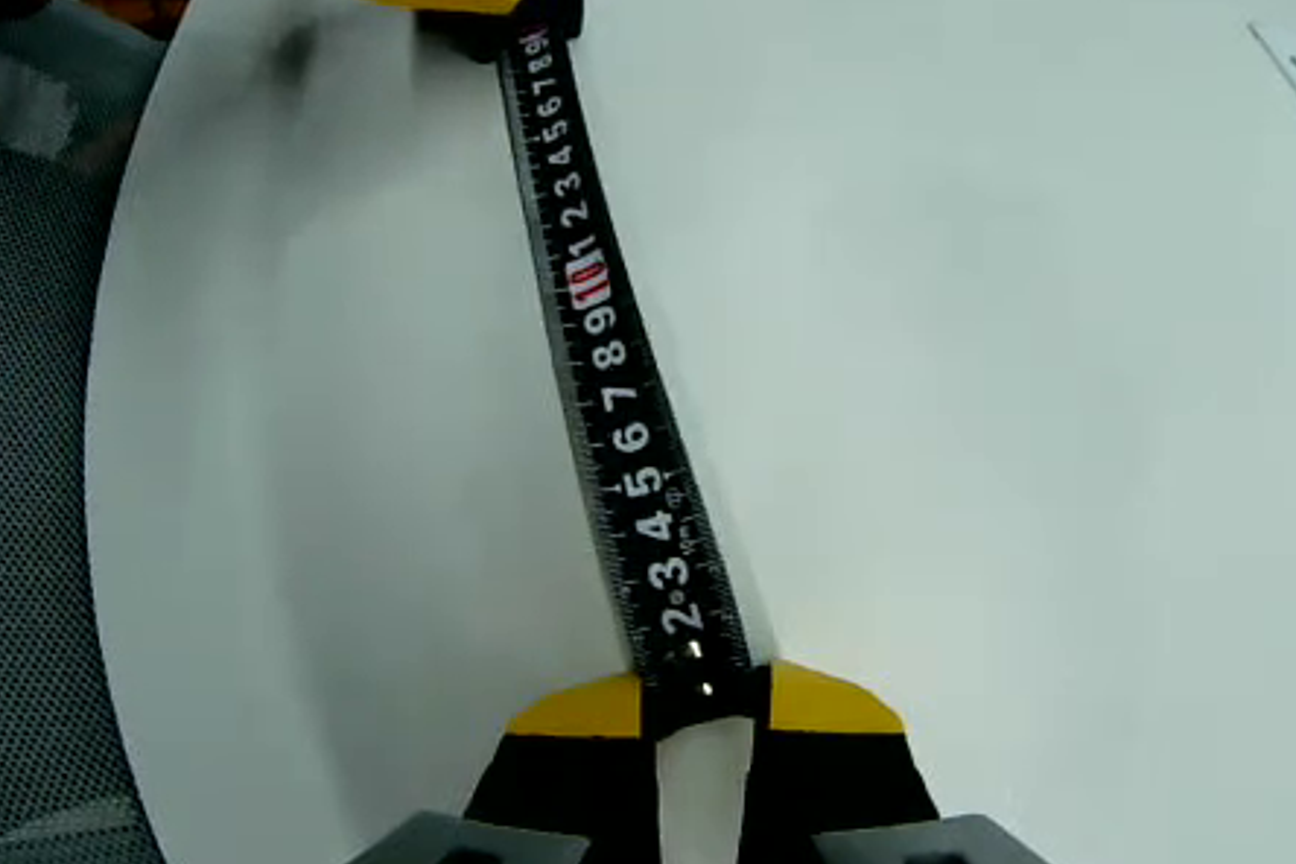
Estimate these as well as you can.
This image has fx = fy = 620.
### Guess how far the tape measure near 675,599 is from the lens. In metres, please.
The camera is 0.109 m from the tape measure near 675,599.

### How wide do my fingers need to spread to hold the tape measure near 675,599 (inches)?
Around 0.8 in across.

